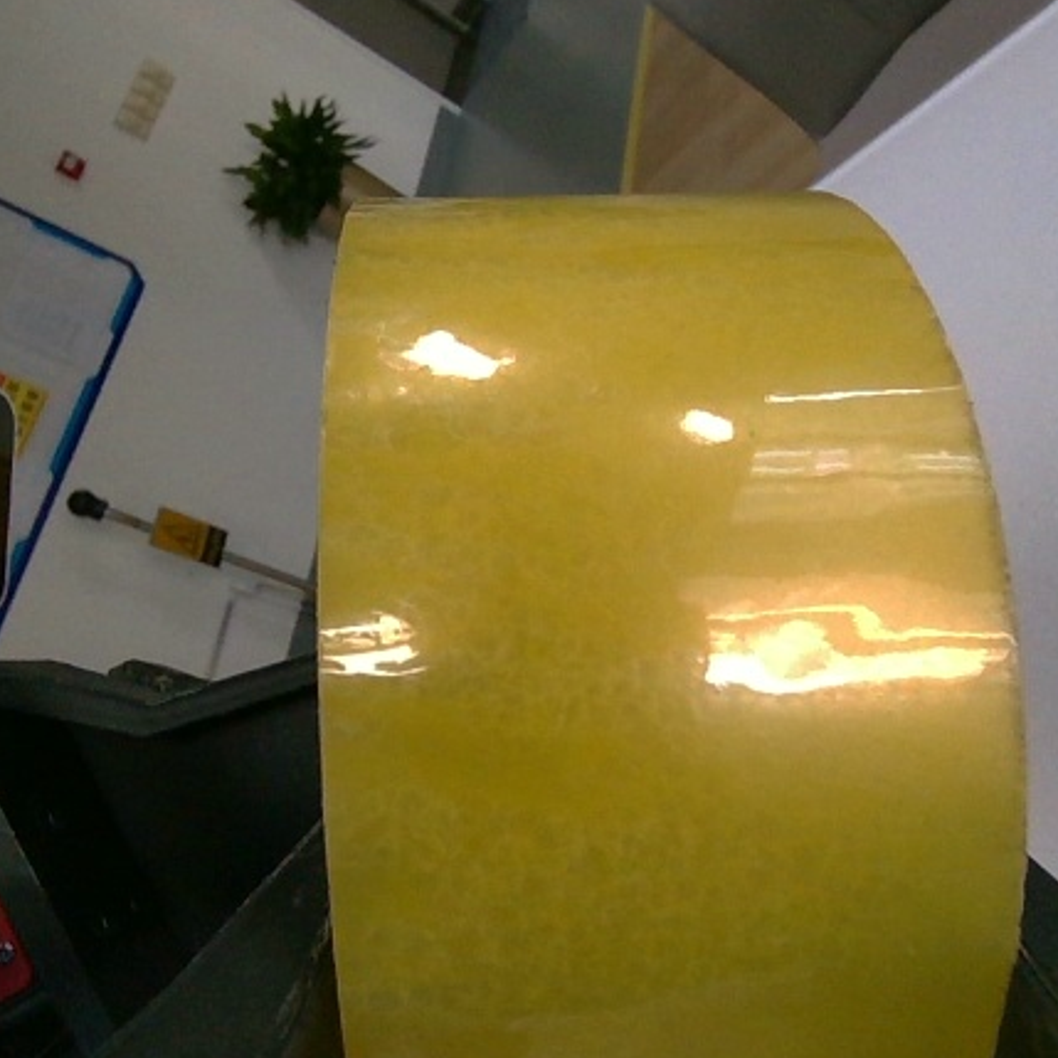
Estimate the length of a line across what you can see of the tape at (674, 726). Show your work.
Actual span ≈ 4.5 cm
Opposite edges: (323, 678), (1014, 667)
Span in the image = sqrt((1014 - 323)^2 + (678 - 667)^2) = 691 px
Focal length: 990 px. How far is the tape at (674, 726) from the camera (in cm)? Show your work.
Distance = focal length * actual span / span in the image = 990 * 4.5 / 691 = 6.4 cm
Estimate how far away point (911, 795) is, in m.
0.063
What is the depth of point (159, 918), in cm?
13.4
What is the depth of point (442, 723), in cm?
6.1
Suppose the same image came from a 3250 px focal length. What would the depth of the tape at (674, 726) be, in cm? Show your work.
Distance = focal length * actual span / span in the image = 3250 * 4.5 / 691 = 21.2 cm
